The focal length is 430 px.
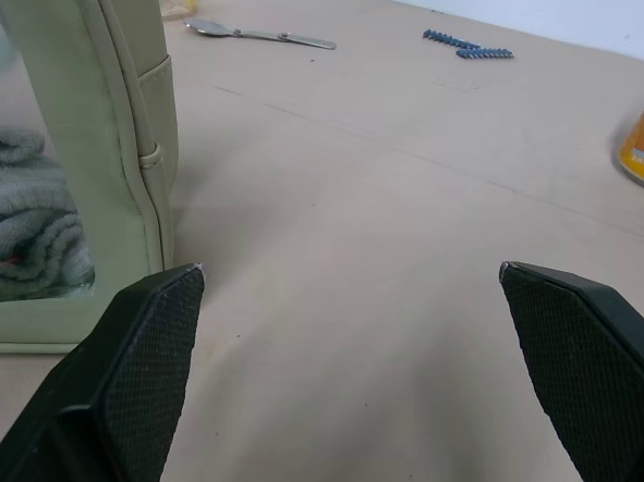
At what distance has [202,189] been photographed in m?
0.227

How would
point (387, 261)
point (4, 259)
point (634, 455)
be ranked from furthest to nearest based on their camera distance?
point (387, 261) > point (4, 259) > point (634, 455)

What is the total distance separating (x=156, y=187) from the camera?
0.132 metres

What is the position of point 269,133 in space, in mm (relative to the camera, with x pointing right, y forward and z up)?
(-34, 278, 70)

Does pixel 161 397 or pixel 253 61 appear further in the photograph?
pixel 253 61

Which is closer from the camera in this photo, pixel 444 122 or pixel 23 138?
pixel 23 138

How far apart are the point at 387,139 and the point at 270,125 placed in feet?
0.256

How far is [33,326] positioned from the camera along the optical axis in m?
0.149

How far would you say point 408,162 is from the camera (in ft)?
0.876

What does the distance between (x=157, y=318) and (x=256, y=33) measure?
0.390m

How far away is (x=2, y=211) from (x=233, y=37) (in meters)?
0.307

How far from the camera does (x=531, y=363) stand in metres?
0.091

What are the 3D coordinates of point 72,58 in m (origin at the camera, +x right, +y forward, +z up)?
(-0.061, 0.102, 0.045)

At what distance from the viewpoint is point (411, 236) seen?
0.709 ft

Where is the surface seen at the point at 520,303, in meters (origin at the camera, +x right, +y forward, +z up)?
(0.044, 0.096, -0.014)

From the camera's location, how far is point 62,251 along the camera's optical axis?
6.36 inches

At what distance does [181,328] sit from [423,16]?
51.8 centimetres

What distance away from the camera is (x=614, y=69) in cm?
42.5

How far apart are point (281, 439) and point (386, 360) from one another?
0.156 ft

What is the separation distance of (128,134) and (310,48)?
31.4cm

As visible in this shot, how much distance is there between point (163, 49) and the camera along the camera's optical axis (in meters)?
0.134

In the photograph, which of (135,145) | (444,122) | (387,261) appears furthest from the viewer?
(444,122)

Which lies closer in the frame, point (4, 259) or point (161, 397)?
point (161, 397)
